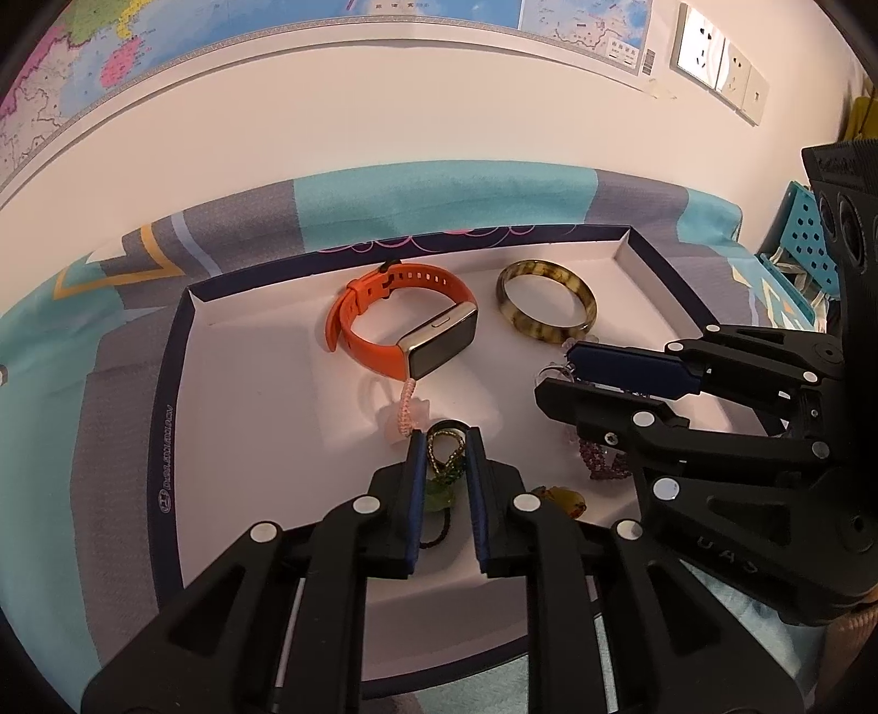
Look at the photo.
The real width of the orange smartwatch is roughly 0.065 metres.
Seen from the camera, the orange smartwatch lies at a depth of 0.140 metres.
